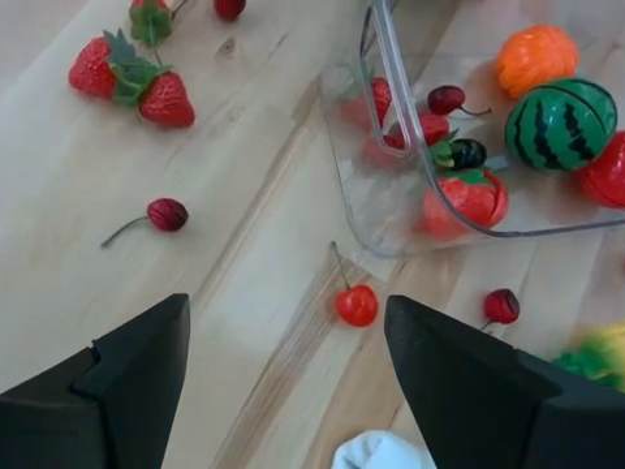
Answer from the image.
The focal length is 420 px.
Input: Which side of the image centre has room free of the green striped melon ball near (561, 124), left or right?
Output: Left.
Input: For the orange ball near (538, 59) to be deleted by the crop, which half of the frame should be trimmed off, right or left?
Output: Right.
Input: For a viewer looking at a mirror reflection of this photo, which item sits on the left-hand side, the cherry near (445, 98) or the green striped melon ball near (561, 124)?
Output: The green striped melon ball.
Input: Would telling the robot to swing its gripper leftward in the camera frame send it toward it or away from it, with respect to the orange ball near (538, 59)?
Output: Away from it.
